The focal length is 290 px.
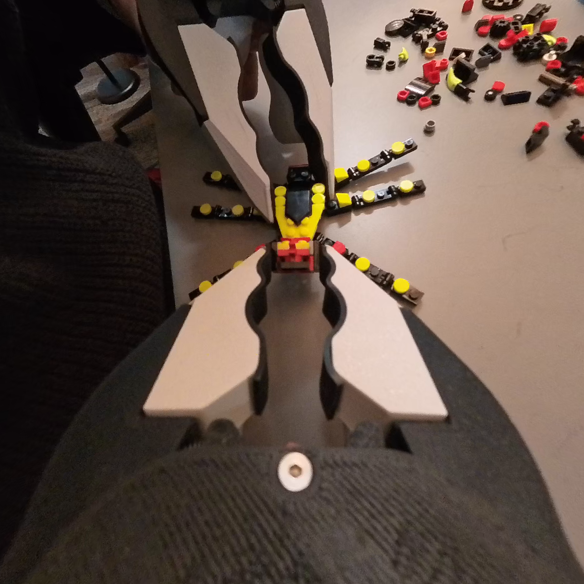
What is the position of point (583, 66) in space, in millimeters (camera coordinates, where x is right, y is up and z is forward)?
(199, 155, 182)

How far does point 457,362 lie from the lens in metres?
0.075

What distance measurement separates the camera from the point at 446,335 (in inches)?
5.92

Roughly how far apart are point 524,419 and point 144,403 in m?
0.157

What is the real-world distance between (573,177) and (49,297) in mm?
291

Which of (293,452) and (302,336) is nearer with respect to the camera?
(293,452)

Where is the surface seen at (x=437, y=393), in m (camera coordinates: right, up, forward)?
(0.034, -0.023, 0.068)

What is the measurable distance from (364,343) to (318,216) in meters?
0.105

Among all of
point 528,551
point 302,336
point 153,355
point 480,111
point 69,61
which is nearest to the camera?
point 528,551

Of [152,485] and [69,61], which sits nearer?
[152,485]

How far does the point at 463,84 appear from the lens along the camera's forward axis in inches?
8.04

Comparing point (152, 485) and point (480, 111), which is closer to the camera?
point (152, 485)

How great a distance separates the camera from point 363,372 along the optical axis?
0.240 feet

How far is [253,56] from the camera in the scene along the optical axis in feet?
0.610

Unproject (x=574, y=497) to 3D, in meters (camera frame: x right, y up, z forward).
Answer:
(0.116, -0.083, 0.121)

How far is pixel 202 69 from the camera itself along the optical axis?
133 mm

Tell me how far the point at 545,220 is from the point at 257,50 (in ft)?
0.671

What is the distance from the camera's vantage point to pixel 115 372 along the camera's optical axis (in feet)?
0.243

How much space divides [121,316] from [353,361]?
0.418ft

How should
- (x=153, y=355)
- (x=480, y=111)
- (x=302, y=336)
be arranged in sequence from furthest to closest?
(x=480, y=111) → (x=302, y=336) → (x=153, y=355)

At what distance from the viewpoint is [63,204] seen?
0.144m

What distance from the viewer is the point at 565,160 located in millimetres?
170

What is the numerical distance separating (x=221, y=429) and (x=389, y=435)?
3.7 centimetres
